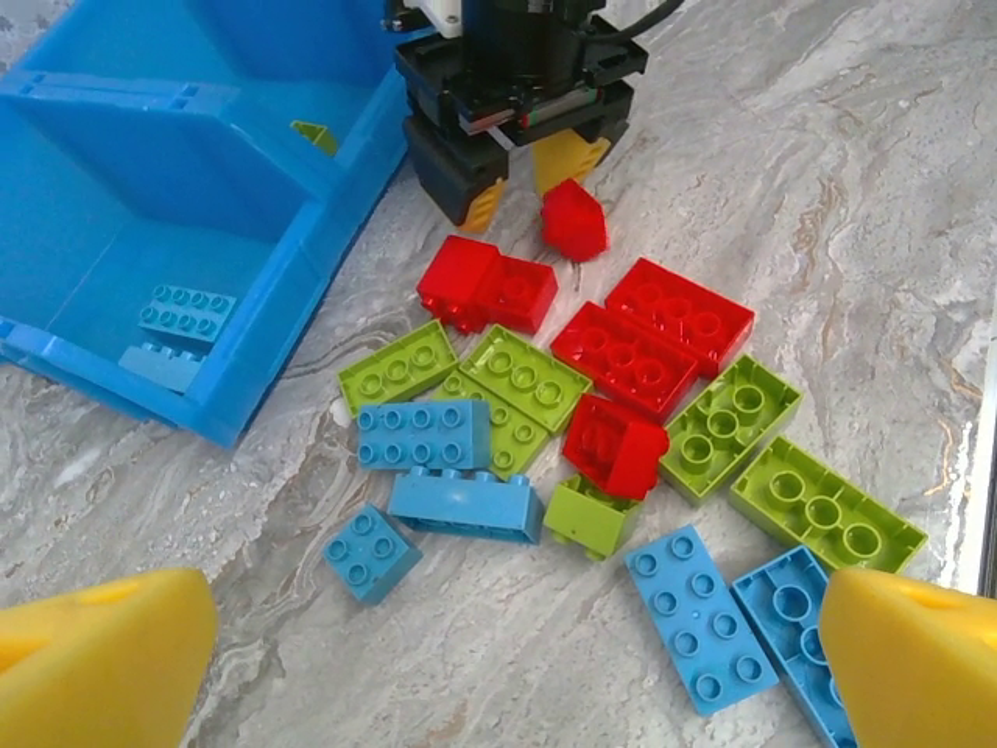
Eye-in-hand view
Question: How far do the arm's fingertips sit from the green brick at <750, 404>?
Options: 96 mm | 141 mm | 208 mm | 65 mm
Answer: 208 mm

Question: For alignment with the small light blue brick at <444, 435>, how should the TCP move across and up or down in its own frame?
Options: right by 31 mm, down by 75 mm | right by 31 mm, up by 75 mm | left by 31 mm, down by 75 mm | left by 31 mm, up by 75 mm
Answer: left by 31 mm, down by 75 mm

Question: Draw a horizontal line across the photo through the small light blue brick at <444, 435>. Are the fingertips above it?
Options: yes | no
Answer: no

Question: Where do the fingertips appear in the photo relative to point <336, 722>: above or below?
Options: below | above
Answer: above

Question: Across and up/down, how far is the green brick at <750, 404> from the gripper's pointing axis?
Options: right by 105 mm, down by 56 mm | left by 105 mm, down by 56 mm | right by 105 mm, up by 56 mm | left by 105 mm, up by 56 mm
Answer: right by 105 mm, down by 56 mm

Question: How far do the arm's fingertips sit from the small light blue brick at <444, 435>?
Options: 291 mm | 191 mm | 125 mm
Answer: 191 mm

